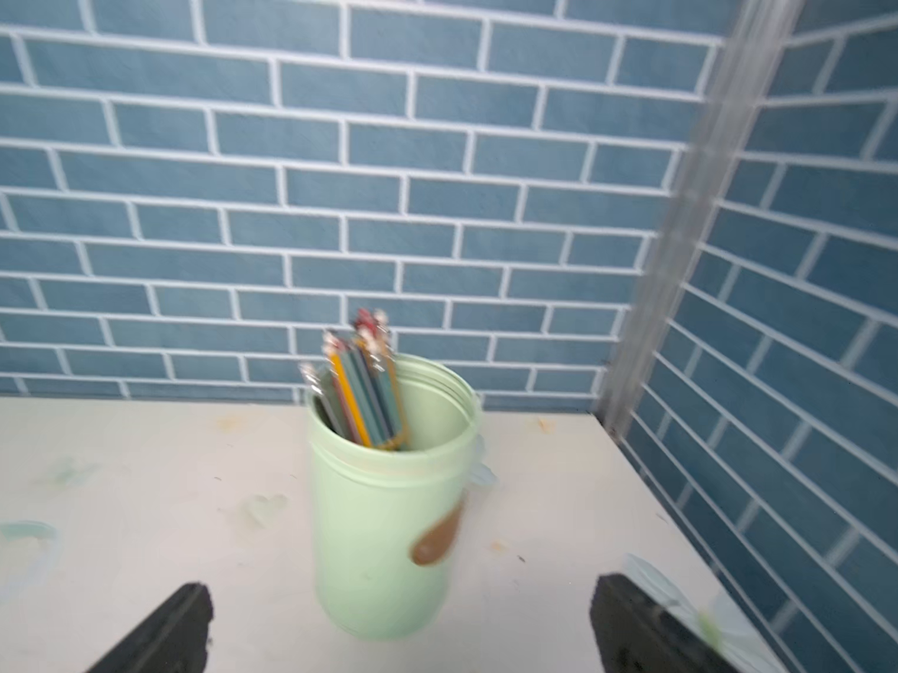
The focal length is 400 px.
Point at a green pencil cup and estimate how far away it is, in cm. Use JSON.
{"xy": [388, 500], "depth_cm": 22.1}
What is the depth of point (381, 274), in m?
0.456
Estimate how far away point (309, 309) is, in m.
0.477
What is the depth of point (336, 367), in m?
0.237
